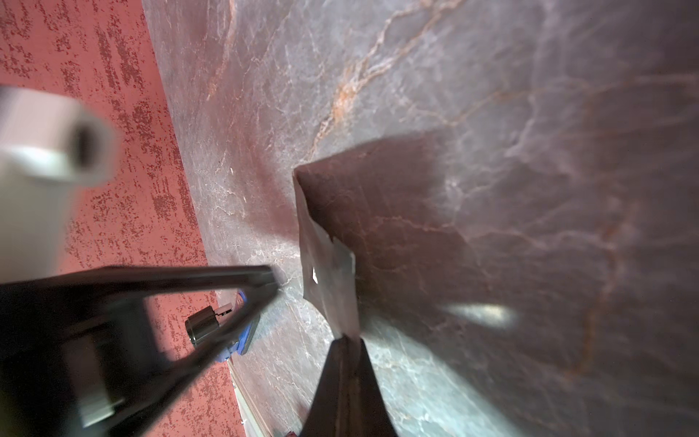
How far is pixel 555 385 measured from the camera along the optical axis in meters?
0.063

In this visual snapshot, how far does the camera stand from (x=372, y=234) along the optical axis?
101 mm

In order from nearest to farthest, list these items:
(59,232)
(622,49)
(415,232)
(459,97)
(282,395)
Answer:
(622,49) → (459,97) → (415,232) → (59,232) → (282,395)

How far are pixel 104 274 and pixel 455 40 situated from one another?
0.456 feet

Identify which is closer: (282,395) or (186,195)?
(282,395)

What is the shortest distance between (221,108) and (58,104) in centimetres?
10.8

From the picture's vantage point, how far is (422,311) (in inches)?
3.55

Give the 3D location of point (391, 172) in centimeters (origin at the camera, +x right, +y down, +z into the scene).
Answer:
(1.6, -1.3, 8.6)

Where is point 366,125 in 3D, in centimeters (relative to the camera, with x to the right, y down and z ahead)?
(0.8, -3.0, 9.0)

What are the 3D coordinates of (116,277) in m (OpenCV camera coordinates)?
(-0.088, 0.023, 0.095)

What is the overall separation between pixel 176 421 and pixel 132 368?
0.548 m

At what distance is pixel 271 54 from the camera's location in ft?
0.415

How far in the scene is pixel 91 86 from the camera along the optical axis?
1.186 ft

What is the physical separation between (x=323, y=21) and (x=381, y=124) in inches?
1.81

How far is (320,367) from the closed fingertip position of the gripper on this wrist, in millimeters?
92

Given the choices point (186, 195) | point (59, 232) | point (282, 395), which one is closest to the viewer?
point (59, 232)

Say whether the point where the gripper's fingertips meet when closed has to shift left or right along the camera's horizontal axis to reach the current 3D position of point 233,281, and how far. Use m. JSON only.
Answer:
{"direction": "left", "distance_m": 0.054}

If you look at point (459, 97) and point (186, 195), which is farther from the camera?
point (186, 195)

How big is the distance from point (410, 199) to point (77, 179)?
0.144 metres

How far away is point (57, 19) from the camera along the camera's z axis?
33.6cm

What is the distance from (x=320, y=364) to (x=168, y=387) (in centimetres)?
9.6

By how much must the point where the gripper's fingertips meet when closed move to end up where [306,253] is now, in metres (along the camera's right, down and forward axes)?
(-0.023, -0.029, 0.047)

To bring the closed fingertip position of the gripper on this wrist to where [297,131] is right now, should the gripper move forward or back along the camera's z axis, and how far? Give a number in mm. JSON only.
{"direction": "forward", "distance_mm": 30}

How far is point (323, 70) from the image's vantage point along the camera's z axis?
3.95 inches

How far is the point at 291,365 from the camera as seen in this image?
0.710ft

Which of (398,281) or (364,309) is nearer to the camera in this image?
(398,281)

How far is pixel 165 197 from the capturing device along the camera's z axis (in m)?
0.429
